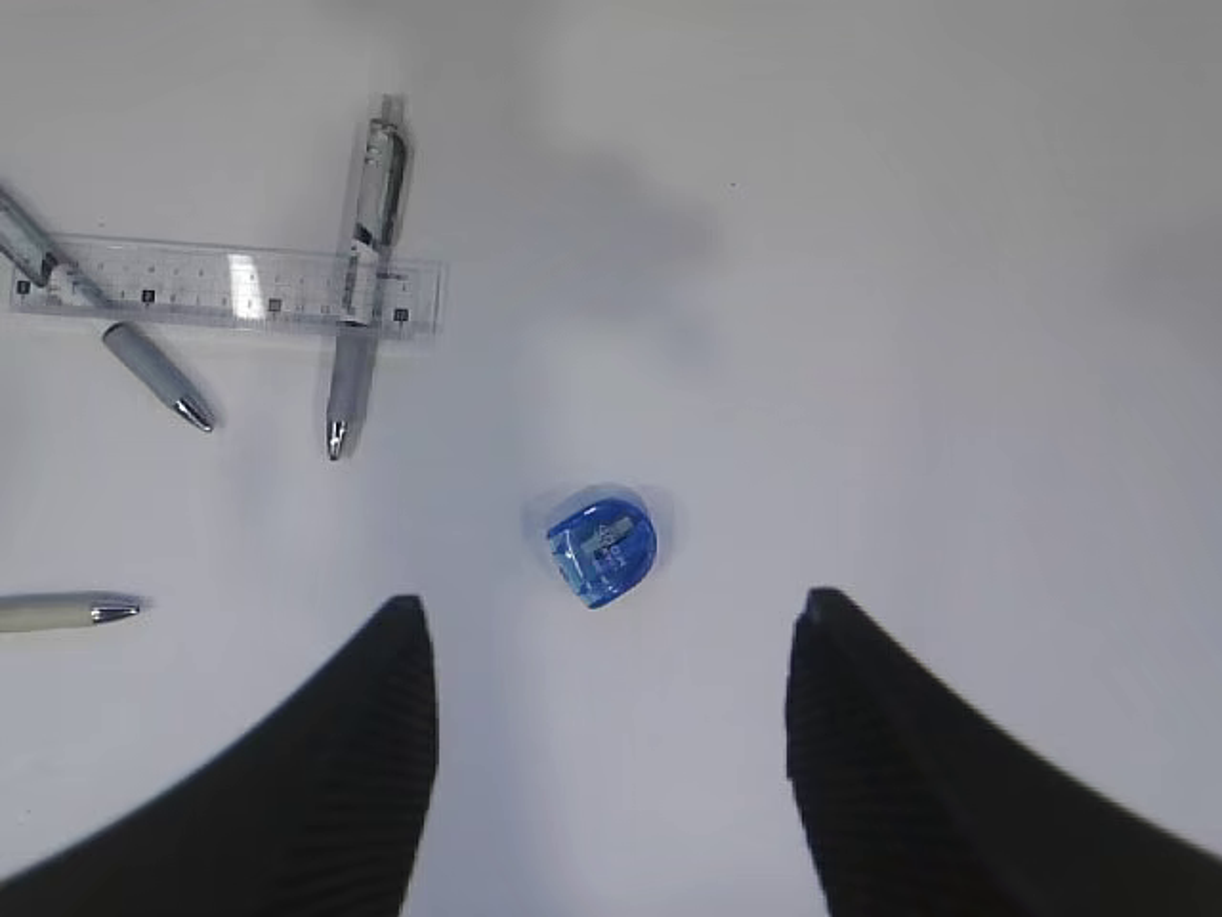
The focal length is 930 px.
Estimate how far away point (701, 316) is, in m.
0.385
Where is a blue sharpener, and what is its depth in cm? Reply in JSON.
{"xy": [600, 549], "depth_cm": 36.3}
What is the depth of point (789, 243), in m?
0.387
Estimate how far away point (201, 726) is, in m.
0.376
